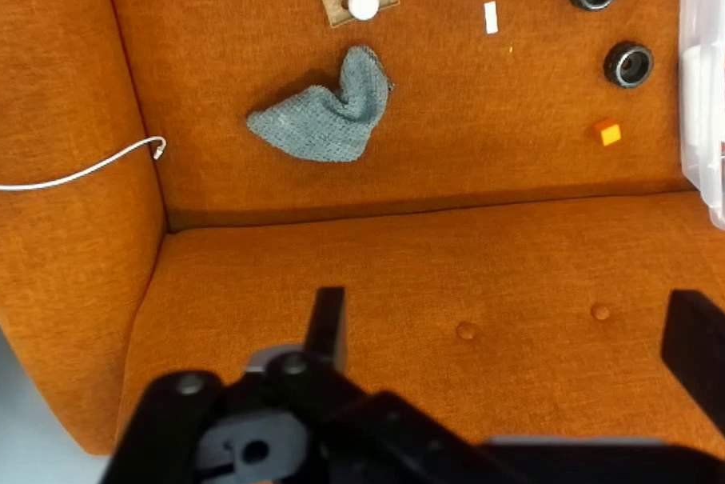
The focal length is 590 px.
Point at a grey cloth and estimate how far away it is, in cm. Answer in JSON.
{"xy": [336, 112], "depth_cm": 72.7}
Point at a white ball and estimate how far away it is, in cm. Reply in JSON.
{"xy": [363, 3], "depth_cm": 70.7}
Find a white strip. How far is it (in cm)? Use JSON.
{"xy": [490, 18], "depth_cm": 76.0}
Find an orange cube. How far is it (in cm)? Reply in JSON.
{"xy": [610, 133], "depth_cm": 85.8}
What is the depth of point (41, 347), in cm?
70.6
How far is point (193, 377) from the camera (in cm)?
10.8
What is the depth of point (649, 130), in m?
0.875
